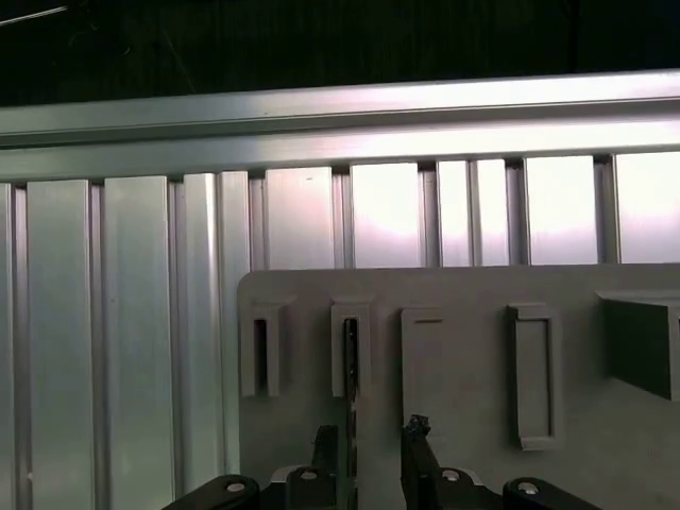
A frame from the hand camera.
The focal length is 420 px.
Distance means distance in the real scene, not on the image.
Between the spot at (628, 137) and the spot at (371, 451), the distance is 18.3cm.
Looking through the camera, the spot at (371, 451) is about 18.6cm away.
The distance of the spot at (119, 83) from the spot at (53, 413) is about 107.8cm.
The spot at (119, 83) has a depth from the camera of 104.8cm.
Depth comparison of the spot at (53, 413) and the spot at (87, 91): the farther is the spot at (87, 91).
The distance between the lens and the spot at (628, 137) is 19.0cm.
Looking through the camera, the spot at (151, 125) is about 19.9cm away.
The spot at (612, 245) sits 19.0cm from the camera.
